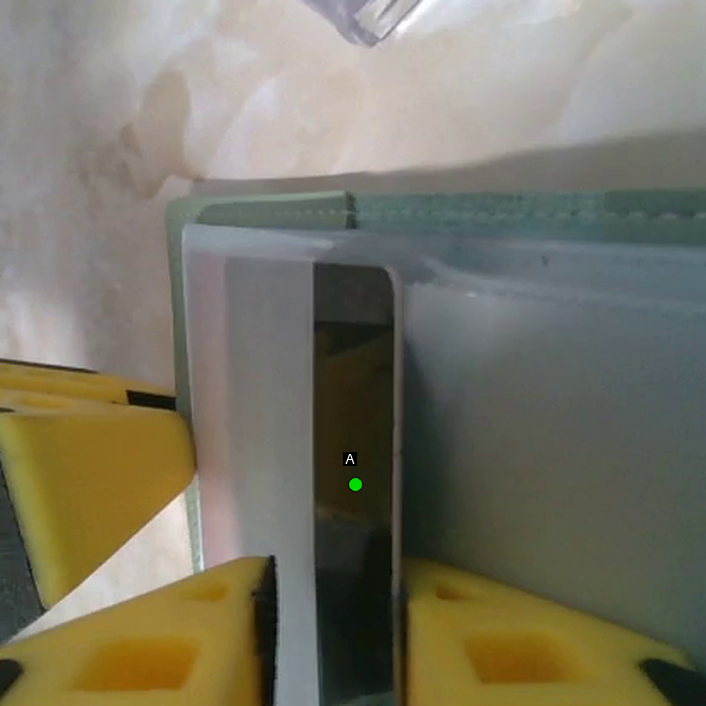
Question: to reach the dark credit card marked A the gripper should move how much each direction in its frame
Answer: 3 mm right, 19 mm up, 1 mm back.

